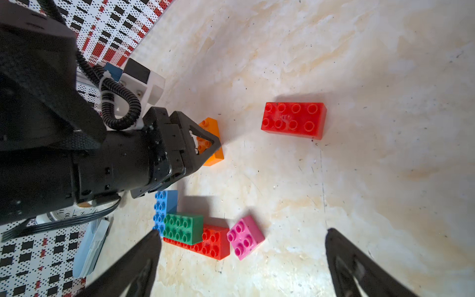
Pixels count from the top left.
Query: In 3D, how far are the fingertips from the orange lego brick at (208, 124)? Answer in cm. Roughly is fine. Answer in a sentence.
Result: Measured from the fingertips, the orange lego brick at (208, 124) is 19 cm away.
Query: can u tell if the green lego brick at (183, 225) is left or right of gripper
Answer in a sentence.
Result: With the gripper as reference, the green lego brick at (183, 225) sits to the left.
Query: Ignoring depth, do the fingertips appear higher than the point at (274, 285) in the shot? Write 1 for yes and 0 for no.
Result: 1.
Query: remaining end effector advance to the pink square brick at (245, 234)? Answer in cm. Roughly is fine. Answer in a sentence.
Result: Only counting the approach direction, the pink square brick at (245, 234) is forward of the fingertip plane by 7 cm.
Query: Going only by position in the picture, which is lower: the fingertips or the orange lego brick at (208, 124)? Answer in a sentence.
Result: In the picture, the fingertips appear lower than the orange lego brick at (208, 124).
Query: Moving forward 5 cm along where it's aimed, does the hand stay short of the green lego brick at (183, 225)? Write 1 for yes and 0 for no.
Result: 1
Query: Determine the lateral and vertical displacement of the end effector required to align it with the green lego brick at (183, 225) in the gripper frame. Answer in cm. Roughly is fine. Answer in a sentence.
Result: The alignment correction needed for the green lego brick at (183, 225) in gripper coordinates is 8 cm to the left and 10 cm down.
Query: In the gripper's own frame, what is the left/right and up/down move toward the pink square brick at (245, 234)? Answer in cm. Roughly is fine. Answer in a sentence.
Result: The in-plane displacement from the gripper axis to the pink square brick at (245, 234) amounts to 1 cm to the right and 9 cm down.
